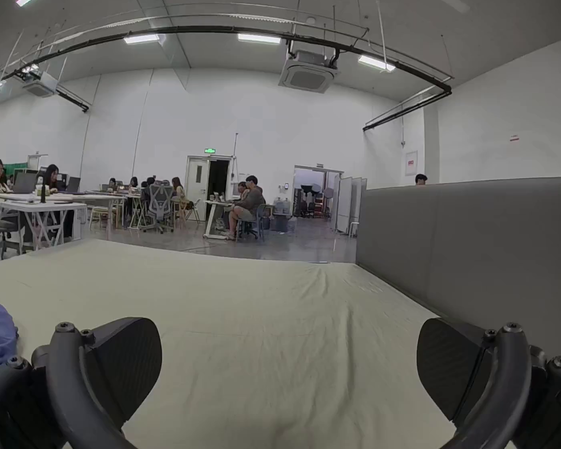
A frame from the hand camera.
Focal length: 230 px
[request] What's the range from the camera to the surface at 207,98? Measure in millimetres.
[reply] ~6544 mm
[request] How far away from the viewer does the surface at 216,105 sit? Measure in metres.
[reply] ~6.626 m
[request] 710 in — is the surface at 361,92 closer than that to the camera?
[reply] yes
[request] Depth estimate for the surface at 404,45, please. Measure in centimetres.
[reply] ~408.6 cm
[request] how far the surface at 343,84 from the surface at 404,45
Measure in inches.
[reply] ~122.6 in
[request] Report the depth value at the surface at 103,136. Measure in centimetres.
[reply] ~605.4 cm
